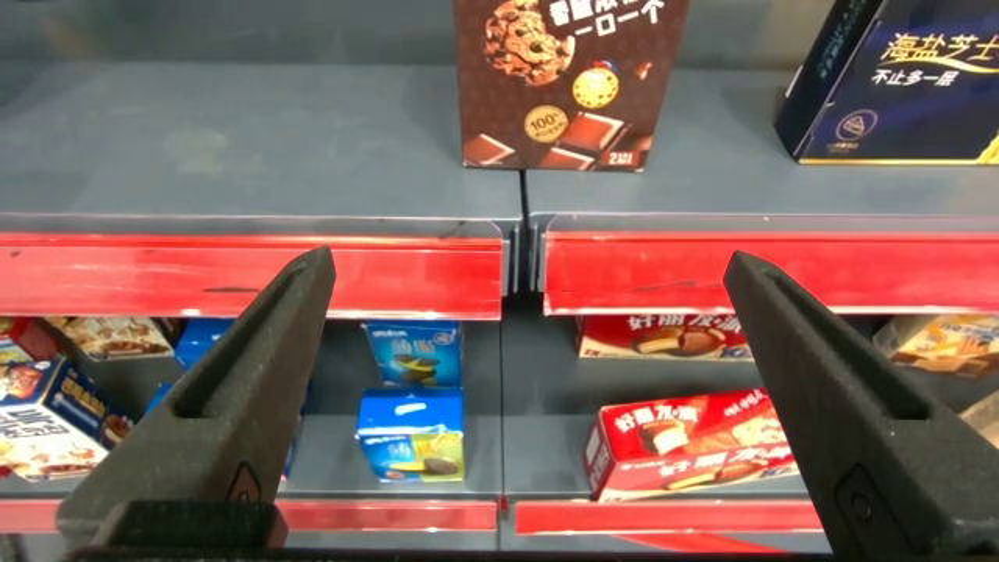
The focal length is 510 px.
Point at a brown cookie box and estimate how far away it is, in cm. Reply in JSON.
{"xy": [590, 135], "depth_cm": 22.4}
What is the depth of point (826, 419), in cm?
8.6
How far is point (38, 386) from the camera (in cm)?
43.6
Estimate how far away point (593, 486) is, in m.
0.508
